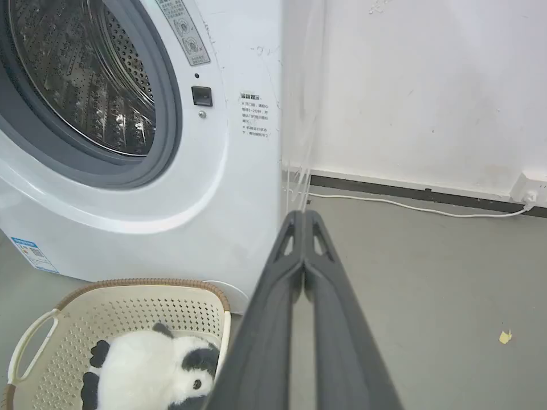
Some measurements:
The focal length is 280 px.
Query: Kindly provide the distance between the plush panda at (144, 364) and the basket at (150, 281). (Unit: millimetres) No need to be exact.
Result: 139 mm
Query: Kindly provide the distance between the spot at pixel (375, 257) and the spot at pixel (450, 362). (Unit: millimetres) No need to be exact.
Result: 290 mm
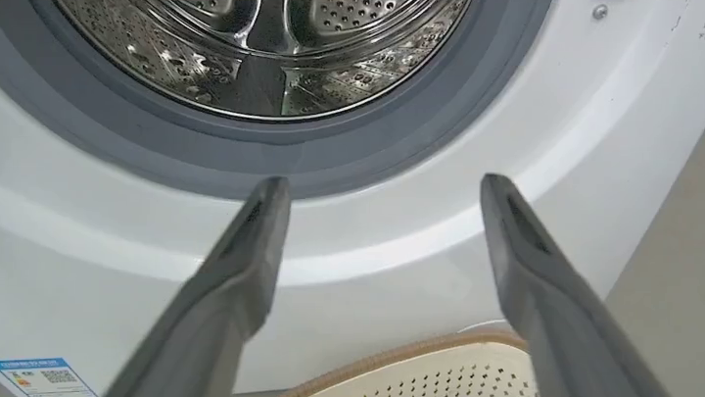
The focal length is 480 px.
Query: Kindly provide the distance between the spot at pixel (334, 308) and the spot at pixel (100, 180). (Unit: millimetres) No need to be exact.
Result: 217 mm
Query: Kindly provide the distance between the spot at pixel (3, 107) and the spot at pixel (479, 44). (Unit: millimetres) No need to be exact.
Result: 299 mm
